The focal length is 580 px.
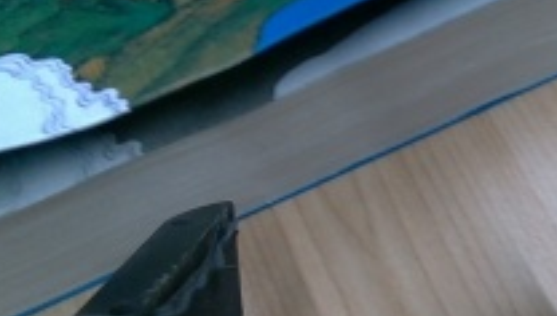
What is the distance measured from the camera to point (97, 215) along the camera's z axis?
9.1cm

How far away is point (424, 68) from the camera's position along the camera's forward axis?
0.366 feet

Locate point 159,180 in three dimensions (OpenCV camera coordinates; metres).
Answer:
(-0.017, 0.004, 0.090)

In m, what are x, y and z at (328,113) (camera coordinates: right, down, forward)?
(0.010, -0.008, 0.111)

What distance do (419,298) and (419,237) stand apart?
1.3cm

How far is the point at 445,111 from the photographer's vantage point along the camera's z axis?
4.94 inches

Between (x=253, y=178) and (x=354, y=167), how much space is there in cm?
2.6

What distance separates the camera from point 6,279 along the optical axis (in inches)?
4.49

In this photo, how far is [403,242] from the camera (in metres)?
0.118

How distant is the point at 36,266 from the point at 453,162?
0.084 meters

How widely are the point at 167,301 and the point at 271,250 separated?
5.1 cm

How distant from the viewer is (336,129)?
0.116 m

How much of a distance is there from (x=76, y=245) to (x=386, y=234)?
5.9cm

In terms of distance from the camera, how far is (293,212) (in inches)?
4.90

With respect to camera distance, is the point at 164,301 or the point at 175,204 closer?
the point at 164,301

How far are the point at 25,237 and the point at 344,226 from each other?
0.191 ft

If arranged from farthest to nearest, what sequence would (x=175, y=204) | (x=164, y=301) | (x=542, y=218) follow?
(x=542, y=218)
(x=175, y=204)
(x=164, y=301)

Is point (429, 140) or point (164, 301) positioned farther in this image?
point (429, 140)

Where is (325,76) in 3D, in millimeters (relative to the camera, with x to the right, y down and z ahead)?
(9, -14, 103)

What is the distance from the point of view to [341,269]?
0.384ft

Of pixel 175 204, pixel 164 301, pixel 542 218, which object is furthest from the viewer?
pixel 542 218

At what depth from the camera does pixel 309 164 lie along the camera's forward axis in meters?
0.122

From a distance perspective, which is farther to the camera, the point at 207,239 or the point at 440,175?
the point at 440,175
